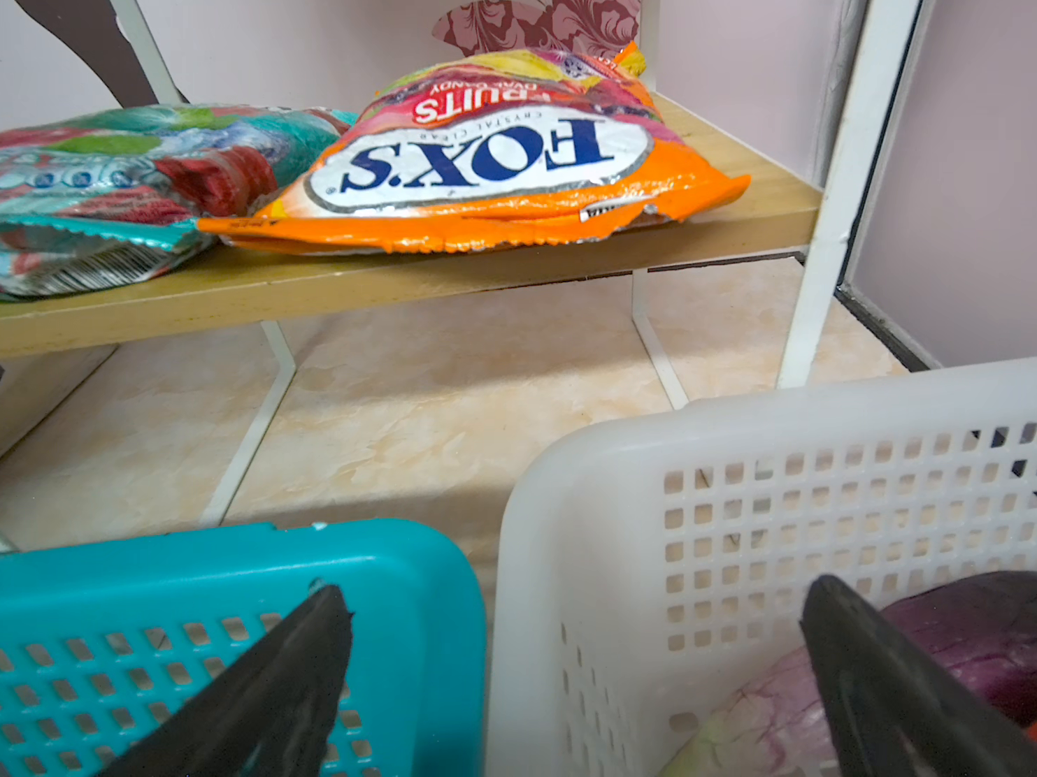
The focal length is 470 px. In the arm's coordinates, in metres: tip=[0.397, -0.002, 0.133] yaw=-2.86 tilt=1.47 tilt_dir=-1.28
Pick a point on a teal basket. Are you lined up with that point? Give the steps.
Teal basket: pixel (75, 641)
Where the gripper would land if lowered straight down: (580, 679)
Offset right in the image ≈ -0.139 m
Offset up in the image ≈ 0.016 m
Image right, in the arm's axes = (cos(yaw), sin(yaw)) = (cos(-2.86), sin(-2.86)) = (-0.961, -0.278)
Image up, in the arm's axes = (-sin(yaw), cos(yaw)) = (0.278, -0.961)
Move = offset right × image right + offset up × image up = -0.139 × (-0.961, -0.278) + 0.016 × (0.278, -0.961) = (0.138, 0.023) m
New position = tip + move = (0.397, -0.002) + (0.138, 0.023) = (0.535, 0.021) m
Distance to move = √(0.138² + 0.023²) = 0.140 m
Lined up (within 0.02 m)? 0.140 ≥ 0.02, so no
